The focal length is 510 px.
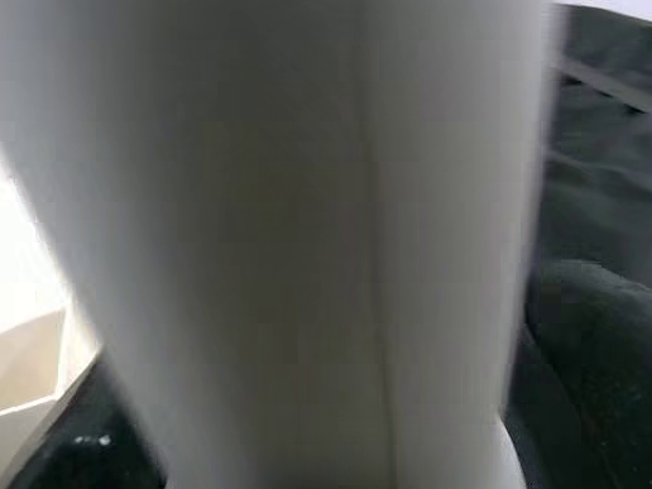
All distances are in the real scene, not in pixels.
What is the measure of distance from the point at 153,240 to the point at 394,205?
0.090 ft

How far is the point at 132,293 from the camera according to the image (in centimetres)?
6.4

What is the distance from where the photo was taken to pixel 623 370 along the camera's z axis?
0.208ft

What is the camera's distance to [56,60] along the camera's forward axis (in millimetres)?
51

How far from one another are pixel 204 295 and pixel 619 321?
0.05 meters

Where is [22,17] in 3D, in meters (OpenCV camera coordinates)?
(-0.029, -0.022, 0.050)

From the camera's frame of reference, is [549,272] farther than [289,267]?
Yes

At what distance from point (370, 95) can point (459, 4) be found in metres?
0.01

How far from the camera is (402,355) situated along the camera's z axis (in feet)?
0.20

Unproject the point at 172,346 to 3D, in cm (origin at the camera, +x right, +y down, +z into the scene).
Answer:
(-2.0, 1.3, 6.6)

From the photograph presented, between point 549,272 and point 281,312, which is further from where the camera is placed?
point 549,272

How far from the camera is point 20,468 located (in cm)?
6.4

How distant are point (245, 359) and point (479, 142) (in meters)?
0.04

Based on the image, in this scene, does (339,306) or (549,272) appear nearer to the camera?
(339,306)

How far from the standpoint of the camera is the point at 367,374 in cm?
6.1

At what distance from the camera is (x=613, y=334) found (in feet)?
0.22

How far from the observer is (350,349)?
6.0 cm

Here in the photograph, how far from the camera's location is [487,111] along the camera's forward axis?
52 millimetres

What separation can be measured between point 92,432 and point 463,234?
0.174ft

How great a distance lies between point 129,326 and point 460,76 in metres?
0.05

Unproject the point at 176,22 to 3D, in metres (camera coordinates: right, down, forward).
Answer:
(-0.013, -0.020, 0.046)
